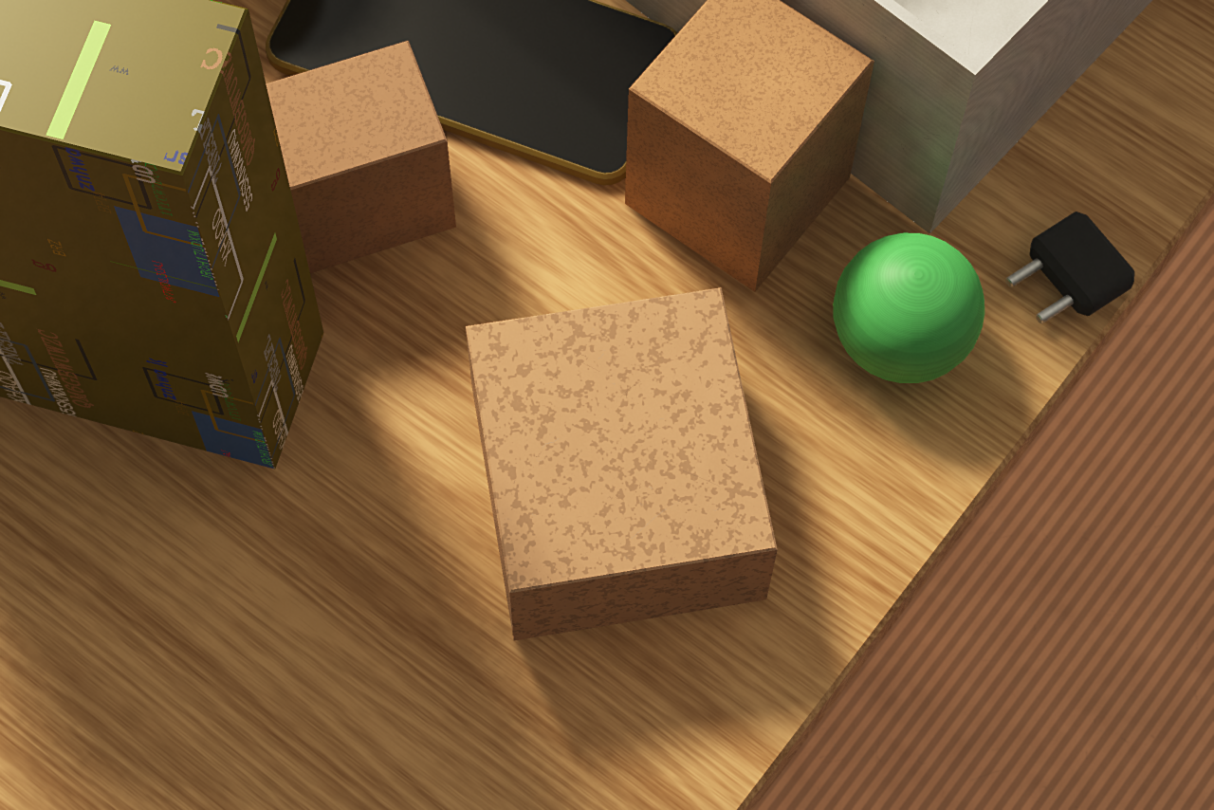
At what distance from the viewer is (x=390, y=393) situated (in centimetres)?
91.8

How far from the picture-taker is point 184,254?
29.35 inches

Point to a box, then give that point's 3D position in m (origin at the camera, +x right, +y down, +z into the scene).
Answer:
(744, 132), at (0.050, -0.098, 0.862)

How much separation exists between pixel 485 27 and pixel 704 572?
0.26 metres

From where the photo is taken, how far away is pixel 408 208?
0.92 m

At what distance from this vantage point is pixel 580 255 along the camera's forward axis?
0.94 meters

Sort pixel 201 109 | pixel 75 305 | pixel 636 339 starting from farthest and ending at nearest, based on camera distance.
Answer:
1. pixel 636 339
2. pixel 75 305
3. pixel 201 109

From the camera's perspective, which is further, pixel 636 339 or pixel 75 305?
pixel 636 339

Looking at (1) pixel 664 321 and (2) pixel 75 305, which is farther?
(1) pixel 664 321

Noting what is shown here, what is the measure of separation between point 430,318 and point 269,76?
128 millimetres

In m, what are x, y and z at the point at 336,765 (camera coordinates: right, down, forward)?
(-0.097, 0.129, 0.860)

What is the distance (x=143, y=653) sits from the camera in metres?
0.88

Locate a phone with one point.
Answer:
[498,67]

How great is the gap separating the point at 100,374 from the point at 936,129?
0.32 m

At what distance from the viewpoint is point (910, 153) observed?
910 mm

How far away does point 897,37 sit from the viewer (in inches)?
33.70

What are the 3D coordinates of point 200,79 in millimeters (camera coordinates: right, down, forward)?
(-120, -96, 706)

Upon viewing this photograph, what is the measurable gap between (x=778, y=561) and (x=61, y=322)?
274mm

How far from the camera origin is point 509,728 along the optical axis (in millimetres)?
866
